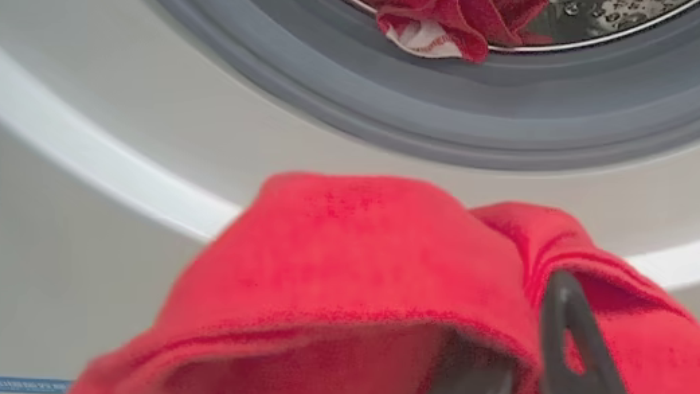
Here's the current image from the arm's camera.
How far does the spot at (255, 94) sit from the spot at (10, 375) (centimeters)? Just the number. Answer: 24
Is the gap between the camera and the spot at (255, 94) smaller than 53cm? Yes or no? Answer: yes
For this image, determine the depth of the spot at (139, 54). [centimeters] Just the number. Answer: 27
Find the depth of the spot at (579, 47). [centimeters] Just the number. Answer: 29
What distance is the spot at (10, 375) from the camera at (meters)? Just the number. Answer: 0.42
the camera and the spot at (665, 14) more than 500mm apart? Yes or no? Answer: no
